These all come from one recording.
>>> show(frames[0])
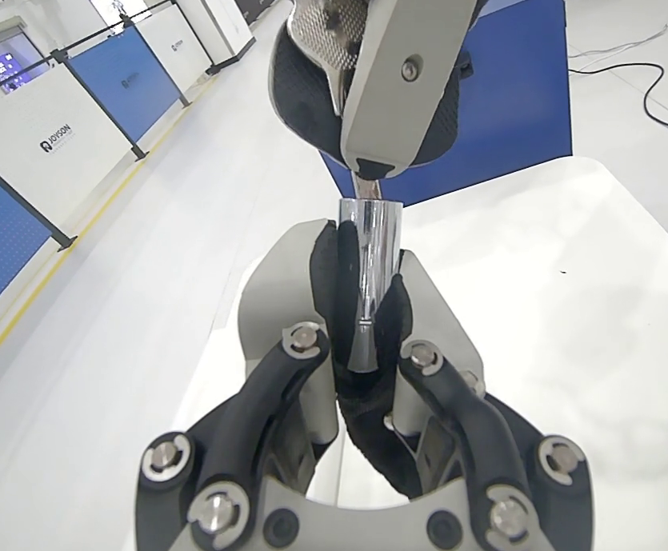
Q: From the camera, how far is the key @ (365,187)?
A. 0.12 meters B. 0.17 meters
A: A
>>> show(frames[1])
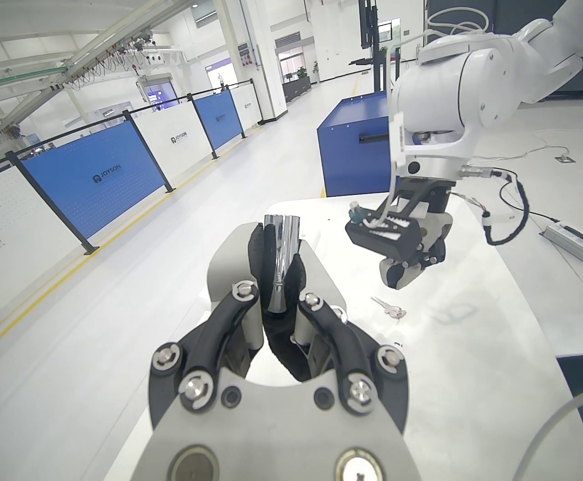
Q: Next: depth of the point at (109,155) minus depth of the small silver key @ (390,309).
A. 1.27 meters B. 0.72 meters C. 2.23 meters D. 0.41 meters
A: C
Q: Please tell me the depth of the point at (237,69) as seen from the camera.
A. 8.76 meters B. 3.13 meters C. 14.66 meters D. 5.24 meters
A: D
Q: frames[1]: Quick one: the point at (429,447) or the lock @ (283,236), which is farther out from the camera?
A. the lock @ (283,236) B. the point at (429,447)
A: B
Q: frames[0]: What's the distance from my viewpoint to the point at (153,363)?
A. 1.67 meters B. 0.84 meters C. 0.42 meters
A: A
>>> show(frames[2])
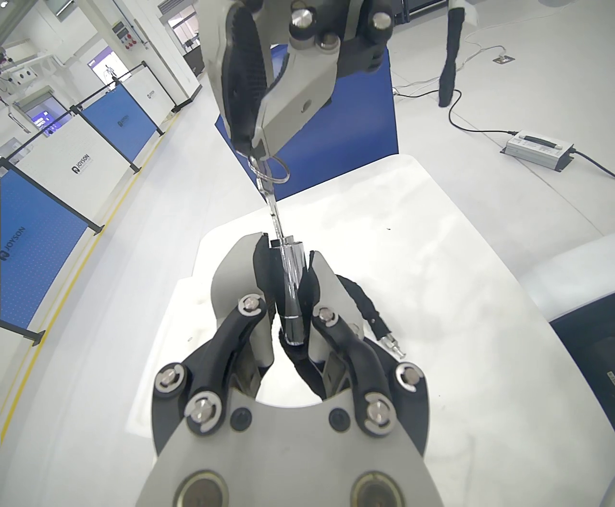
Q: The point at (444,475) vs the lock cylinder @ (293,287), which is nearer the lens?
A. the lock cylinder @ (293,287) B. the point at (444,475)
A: A
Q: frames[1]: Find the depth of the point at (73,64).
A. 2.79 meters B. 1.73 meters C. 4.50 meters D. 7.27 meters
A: C
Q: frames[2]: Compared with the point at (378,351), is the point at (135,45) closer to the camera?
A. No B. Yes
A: A
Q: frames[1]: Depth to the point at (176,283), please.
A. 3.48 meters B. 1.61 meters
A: B
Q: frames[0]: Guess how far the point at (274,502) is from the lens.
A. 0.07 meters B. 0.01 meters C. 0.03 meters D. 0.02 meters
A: A
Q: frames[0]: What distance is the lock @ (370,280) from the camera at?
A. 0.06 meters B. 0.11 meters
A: B
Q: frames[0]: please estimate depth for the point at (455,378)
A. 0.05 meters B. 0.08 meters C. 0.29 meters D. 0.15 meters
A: B
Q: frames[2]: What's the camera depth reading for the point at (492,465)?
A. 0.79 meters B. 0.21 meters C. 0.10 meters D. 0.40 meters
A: B
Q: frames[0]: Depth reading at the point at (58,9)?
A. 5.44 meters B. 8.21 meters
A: A
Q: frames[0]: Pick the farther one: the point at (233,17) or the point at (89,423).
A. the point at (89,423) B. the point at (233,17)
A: B
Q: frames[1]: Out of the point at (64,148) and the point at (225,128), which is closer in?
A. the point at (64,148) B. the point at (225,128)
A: A
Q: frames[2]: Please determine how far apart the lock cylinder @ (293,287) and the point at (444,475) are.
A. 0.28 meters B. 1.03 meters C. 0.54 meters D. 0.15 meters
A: A
